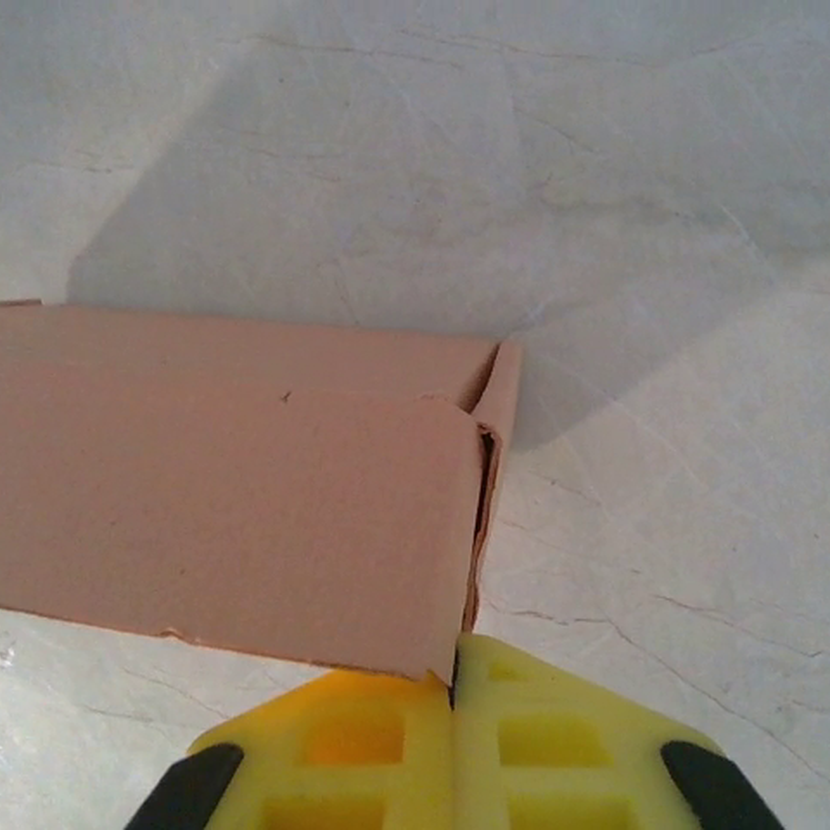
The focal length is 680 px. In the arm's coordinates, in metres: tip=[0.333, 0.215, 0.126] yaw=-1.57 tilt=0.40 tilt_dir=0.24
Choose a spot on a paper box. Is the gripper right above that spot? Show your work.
Paper box: at (246, 485)
Spot straight below the gripper: (486, 506)
Error right in the picture ≈ -0.025 m
Error up in the picture ≈ 0.027 m
Picture right, in the arm's axes = (cos(yaw), sin(yaw)) = (cos(-1.57), sin(-1.57)) = (0.001, -1.000)
Picture up, in the arm's axes = (-sin(yaw), cos(yaw)) = (1.000, 0.001)
Move = error right * picture right + error up * picture up = -0.025 * (0.001, -1.000) + 0.027 * (1.000, 0.001) = (0.027, 0.025) m
Target = tip + move = (0.333, 0.215) + (0.027, 0.025) = (0.360, 0.240) m
Length of the move = sqrt(0.027^2 + 0.025^2) = 0.037 m
Lined up (within 0.02 m)? 0.037 >= 0.02, so no
